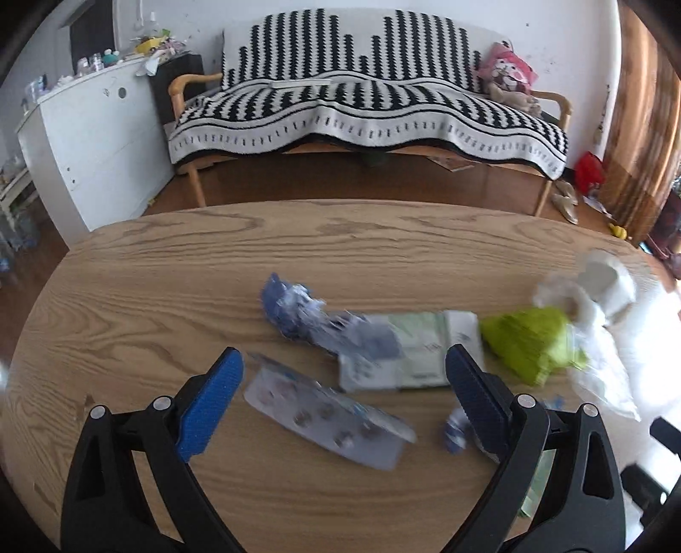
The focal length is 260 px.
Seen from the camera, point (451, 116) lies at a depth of 702 mm.
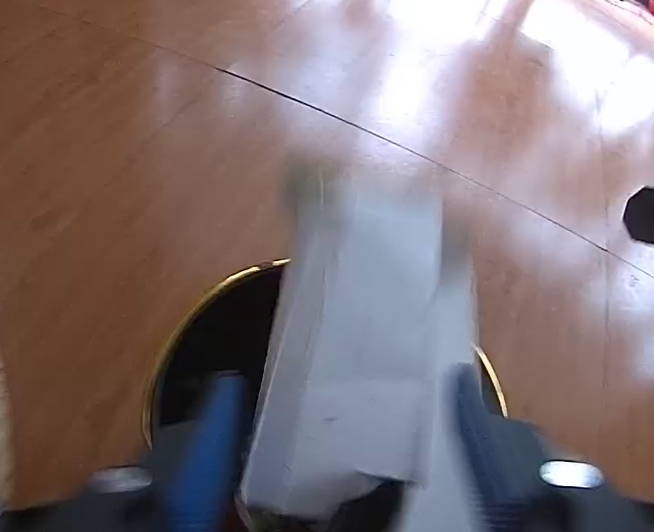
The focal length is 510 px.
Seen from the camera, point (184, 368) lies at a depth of 321 mm.
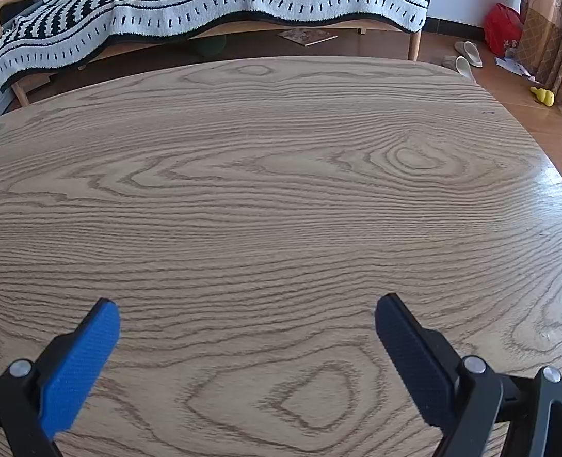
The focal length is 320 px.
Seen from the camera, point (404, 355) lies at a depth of 89 mm.
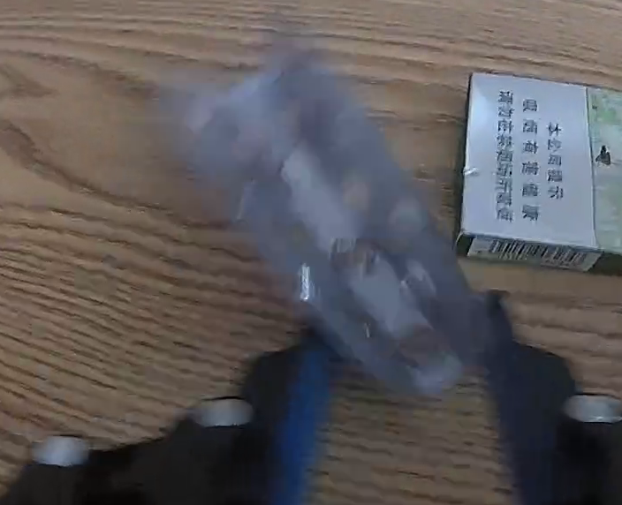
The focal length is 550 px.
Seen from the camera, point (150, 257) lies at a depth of 147 mm.
